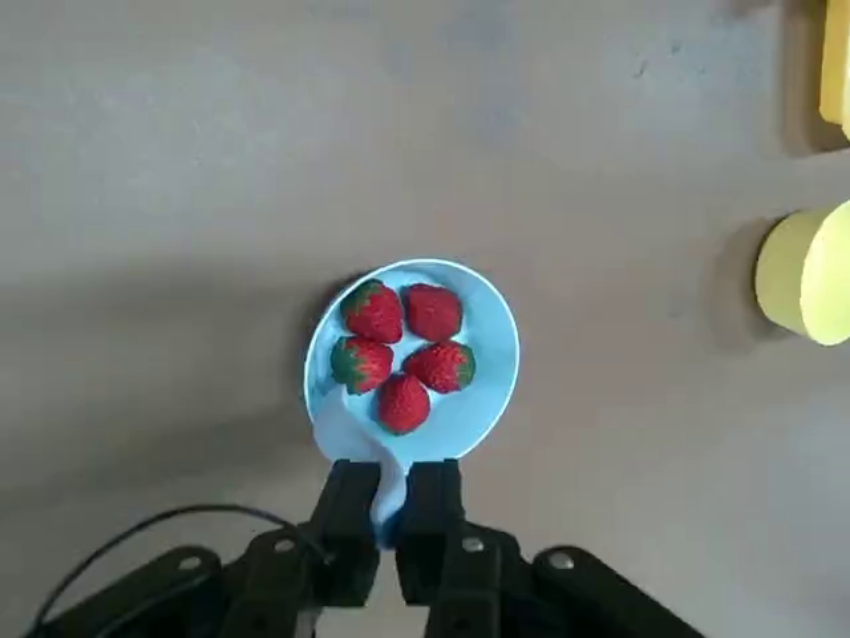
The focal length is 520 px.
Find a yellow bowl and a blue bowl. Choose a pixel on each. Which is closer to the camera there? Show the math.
Yellow bowl: at (804, 258), depth ≈ 39.0 cm
Blue bowl: at (461, 418), depth ≈ 30.3 cm
Compare the depths: 30.3 < 39.0
Answer: blue bowl
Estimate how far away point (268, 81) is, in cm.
25.3
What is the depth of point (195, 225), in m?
0.253
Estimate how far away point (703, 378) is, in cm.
44.1
